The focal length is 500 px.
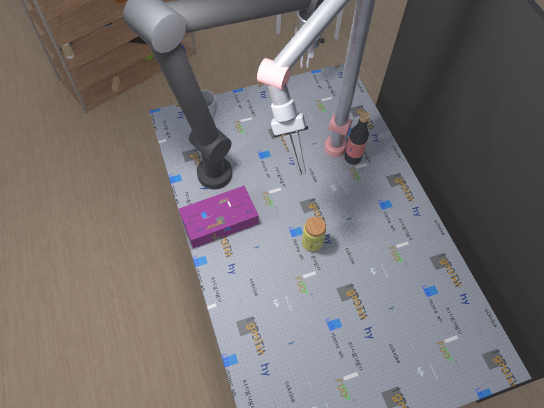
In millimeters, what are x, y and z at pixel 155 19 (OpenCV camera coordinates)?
(-235, -373, 1016)

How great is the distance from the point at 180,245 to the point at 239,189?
3.304ft

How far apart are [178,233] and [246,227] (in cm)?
103.2

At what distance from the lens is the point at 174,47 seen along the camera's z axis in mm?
1092

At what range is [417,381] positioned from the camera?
140.0 centimetres

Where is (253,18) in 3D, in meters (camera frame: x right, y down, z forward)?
(-0.045, -0.455, 1.235)

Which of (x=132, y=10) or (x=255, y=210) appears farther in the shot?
(x=255, y=210)

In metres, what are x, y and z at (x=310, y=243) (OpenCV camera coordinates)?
(0.117, 0.119, 1.532)

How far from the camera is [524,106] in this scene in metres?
1.416

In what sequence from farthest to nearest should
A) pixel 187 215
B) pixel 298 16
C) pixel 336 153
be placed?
pixel 336 153 > pixel 187 215 > pixel 298 16

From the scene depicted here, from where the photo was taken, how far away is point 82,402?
2.159 metres

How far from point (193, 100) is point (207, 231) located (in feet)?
1.424

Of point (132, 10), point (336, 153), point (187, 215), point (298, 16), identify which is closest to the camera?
point (132, 10)

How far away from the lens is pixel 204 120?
54.68 inches

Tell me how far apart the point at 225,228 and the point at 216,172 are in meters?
0.202

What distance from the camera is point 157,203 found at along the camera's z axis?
264.8cm

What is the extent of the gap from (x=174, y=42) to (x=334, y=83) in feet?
3.187

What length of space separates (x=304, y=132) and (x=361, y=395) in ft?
2.986

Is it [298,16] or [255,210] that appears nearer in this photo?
[298,16]

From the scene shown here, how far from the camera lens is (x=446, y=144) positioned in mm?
1851

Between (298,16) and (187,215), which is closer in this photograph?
(298,16)

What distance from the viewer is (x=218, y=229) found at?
1.552 m

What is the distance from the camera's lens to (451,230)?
1991mm
